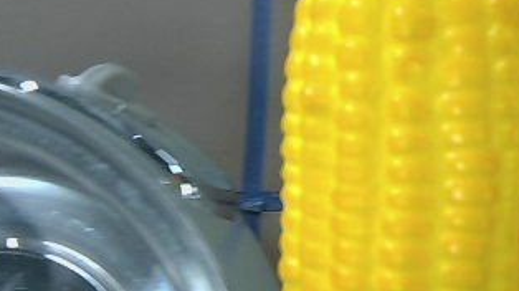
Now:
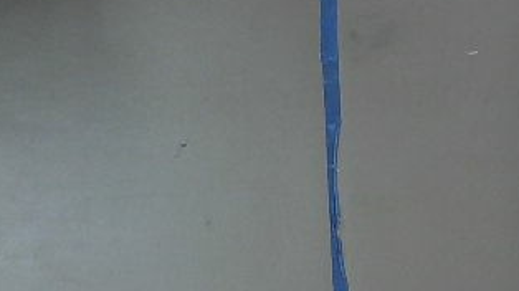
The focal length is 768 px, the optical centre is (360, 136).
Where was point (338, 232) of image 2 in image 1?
out of view
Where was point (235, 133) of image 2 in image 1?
out of view
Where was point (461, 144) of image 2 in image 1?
out of view
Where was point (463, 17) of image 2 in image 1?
out of view
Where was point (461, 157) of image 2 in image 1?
out of view
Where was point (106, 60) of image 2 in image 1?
out of view
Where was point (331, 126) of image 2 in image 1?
out of view
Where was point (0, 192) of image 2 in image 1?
out of view
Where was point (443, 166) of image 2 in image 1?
out of view
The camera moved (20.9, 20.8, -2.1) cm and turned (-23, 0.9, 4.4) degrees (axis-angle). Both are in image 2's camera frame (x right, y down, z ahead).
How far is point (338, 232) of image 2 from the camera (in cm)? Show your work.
Match in image 1: out of view, so can't triangulate
Depth by eye ≈ 49.1 cm
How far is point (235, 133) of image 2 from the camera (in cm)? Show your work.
Match in image 1: out of view, so can't triangulate
Depth by eye ≈ 47.2 cm
